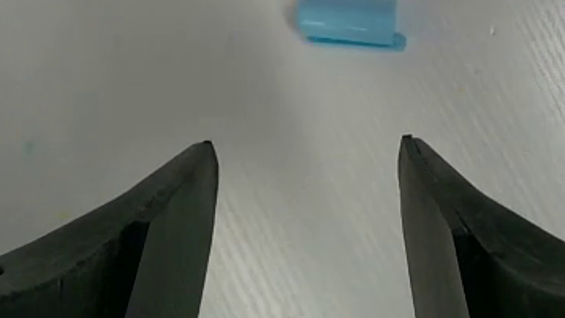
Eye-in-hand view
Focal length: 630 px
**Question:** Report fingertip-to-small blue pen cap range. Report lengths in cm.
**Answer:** 11.1 cm

